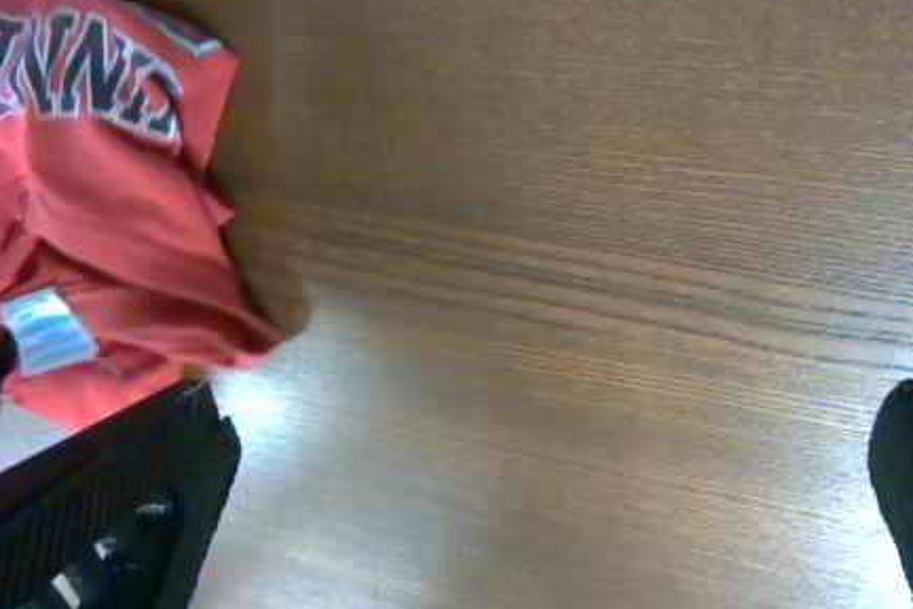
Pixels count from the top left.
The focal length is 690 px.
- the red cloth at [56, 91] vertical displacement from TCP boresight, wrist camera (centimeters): 0.9 up
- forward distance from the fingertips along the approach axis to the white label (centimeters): 21.5
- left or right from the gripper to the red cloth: left
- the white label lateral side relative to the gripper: left
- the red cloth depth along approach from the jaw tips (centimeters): 22.3
